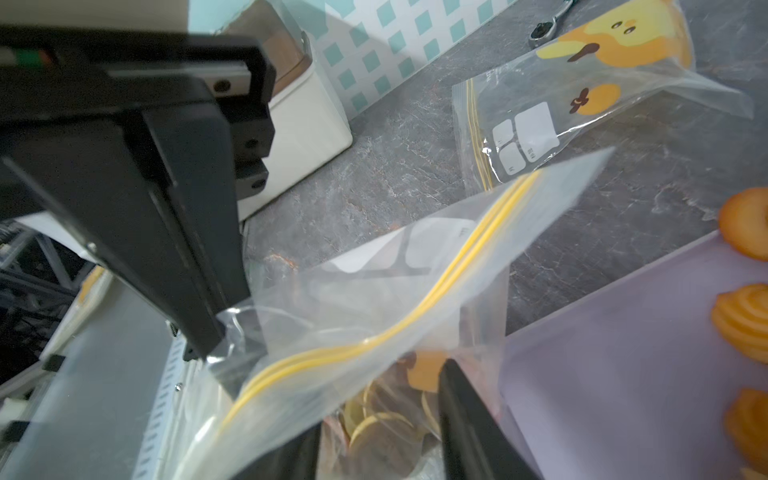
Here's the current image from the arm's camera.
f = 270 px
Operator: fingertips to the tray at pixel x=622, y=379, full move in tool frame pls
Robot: right by 148 millimetres, then down by 60 millimetres, then forward by 48 millimetres
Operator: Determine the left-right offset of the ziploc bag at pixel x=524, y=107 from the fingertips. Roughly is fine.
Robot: right by 146 millimetres
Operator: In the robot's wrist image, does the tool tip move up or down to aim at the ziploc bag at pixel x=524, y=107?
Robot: up
